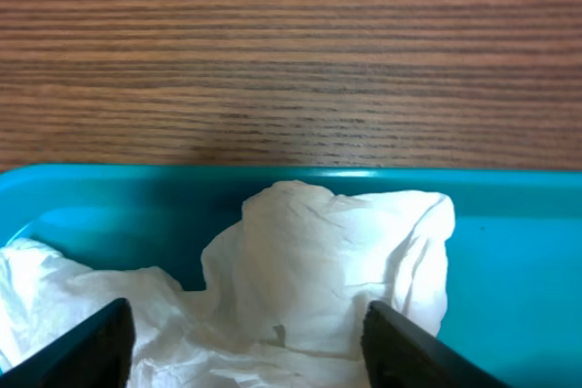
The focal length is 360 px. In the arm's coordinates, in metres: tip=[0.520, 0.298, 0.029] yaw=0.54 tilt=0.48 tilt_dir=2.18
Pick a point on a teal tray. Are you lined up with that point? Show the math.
Teal tray: at (515, 266)
Spot straight below the gripper: (246, 315)
Error right in the picture ~ 0.091 m
Error up in the picture ~ 0.010 m
Picture right, in the arm's axes = (cos(yaw), sin(yaw)) = (cos(0.54), sin(0.54)) = (0.858, 0.514)
Picture up, in the arm's axes = (-sin(yaw), cos(yaw)) = (-0.514, 0.858)
Move = error right * picture right + error up * picture up = 0.091 * (0.858, 0.514) + 0.010 * (-0.514, 0.858) = (0.073, 0.055) m
Goal = tip + move = (0.520, 0.298) + (0.073, 0.055) = (0.593, 0.353) m
Distance to move = sqrt(0.073**2 + 0.055**2) = 0.091 m
Lined up (within 0.02 m)? 0.091 >= 0.02, so no
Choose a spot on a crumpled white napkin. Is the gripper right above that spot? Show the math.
Crumpled white napkin: at (316, 278)
Spot straight below the gripper: (246, 315)
Error right in the picture ~ 0.019 m
Error up in the picture ~ 0.011 m
Picture right, in the arm's axes = (cos(yaw), sin(yaw)) = (cos(0.54), sin(0.54)) = (0.858, 0.514)
Picture up, in the arm's axes = (-sin(yaw), cos(yaw)) = (-0.514, 0.858)
Move = error right * picture right + error up * picture up = 0.019 * (0.858, 0.514) + 0.011 * (-0.514, 0.858) = (0.011, 0.019) m
Goal = tip + move = (0.520, 0.298) + (0.011, 0.019) = (0.531, 0.317) m
Distance to move = sqrt(0.011**2 + 0.019**2) = 0.022 m
Lined up (within 0.02 m)? 0.022 >= 0.02, so no
